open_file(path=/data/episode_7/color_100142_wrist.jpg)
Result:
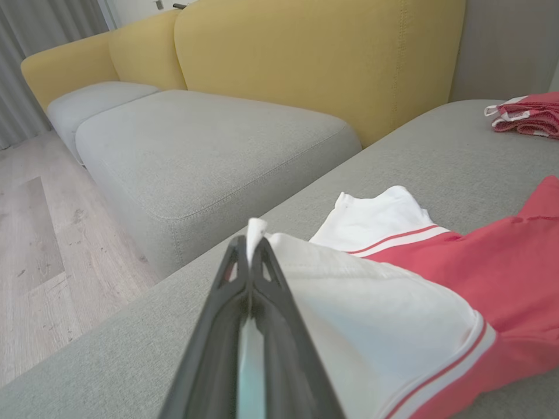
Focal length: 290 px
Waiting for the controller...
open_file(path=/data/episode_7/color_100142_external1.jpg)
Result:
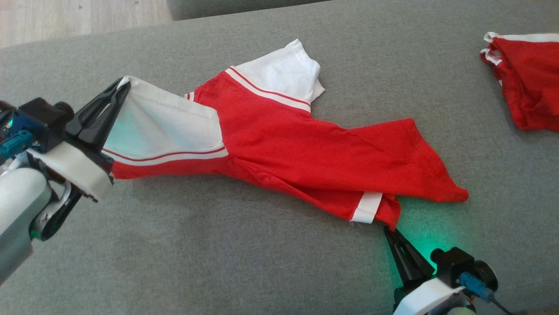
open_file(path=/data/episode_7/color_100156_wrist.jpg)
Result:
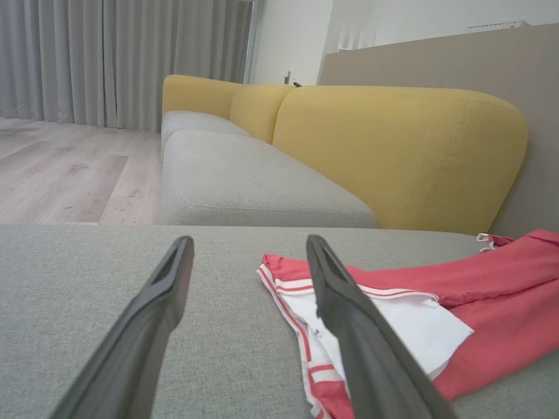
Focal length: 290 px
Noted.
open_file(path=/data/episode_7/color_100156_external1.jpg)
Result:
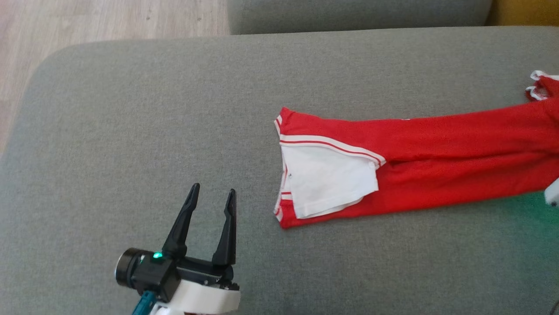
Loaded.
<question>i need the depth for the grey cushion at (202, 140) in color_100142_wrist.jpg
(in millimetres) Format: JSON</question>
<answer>{"result_mm": 691}</answer>
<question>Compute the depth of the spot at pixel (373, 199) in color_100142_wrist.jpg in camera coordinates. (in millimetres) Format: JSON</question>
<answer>{"result_mm": 358}</answer>
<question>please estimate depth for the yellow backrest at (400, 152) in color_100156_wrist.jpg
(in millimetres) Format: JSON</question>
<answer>{"result_mm": 815}</answer>
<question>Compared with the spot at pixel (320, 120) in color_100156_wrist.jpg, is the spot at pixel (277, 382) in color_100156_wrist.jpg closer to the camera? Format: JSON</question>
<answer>{"result": true}</answer>
